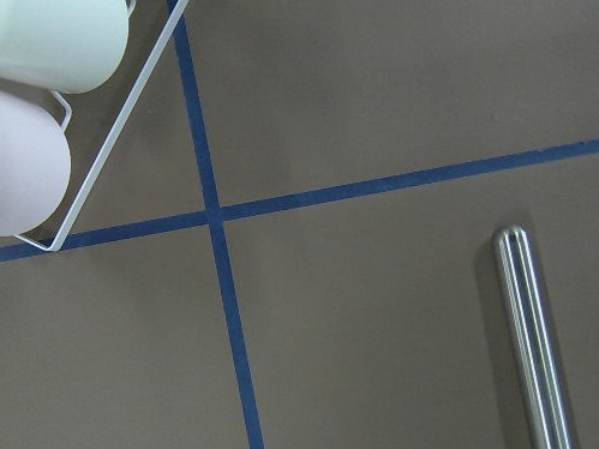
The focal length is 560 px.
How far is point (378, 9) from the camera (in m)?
0.388
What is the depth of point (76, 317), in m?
0.384
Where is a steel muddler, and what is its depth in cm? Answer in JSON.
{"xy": [535, 369], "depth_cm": 38.3}
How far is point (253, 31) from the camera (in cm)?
38.6
